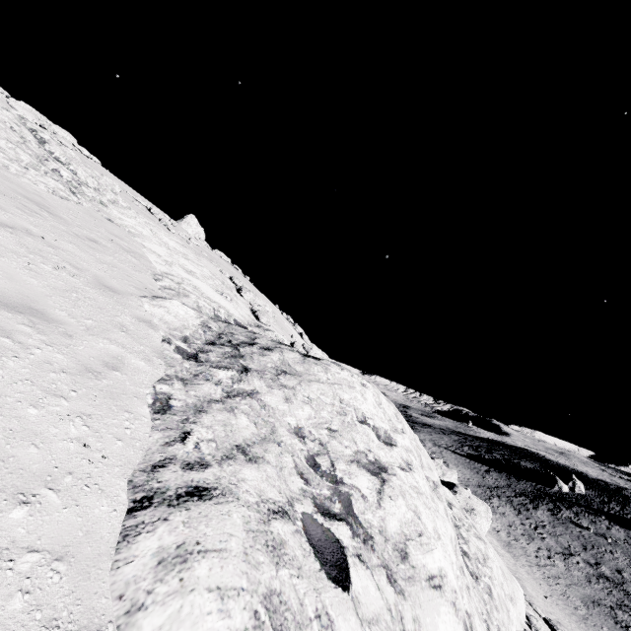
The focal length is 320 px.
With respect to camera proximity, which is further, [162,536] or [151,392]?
[151,392]

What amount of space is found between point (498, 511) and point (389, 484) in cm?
4820

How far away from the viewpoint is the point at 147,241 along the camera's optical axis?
13.3 metres

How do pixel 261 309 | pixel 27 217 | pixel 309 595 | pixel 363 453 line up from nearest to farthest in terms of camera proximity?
pixel 309 595 → pixel 363 453 → pixel 27 217 → pixel 261 309

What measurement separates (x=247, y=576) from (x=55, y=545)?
1.65 metres

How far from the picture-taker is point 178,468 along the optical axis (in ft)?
12.5

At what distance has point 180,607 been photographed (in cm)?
253

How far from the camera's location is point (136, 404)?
4469mm

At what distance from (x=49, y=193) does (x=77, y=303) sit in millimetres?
7361

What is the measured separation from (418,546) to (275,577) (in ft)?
10.9

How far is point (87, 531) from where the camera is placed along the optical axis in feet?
8.98

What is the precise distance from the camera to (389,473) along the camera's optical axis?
6547mm

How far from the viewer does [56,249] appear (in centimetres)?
696

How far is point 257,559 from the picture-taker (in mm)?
3238

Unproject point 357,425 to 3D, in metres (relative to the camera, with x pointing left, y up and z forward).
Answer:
(-0.95, -2.49, 7.14)

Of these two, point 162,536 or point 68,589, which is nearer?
point 68,589

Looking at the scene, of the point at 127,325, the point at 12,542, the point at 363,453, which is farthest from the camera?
the point at 363,453

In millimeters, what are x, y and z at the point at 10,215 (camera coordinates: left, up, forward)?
(6733, 2208, 6961)

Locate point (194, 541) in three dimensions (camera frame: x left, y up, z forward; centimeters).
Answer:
(115, -215, 300)

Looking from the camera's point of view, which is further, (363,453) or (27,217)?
(27,217)

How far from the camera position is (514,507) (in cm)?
4472

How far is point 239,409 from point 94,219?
9818 millimetres

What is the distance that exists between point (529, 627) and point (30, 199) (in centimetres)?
2253
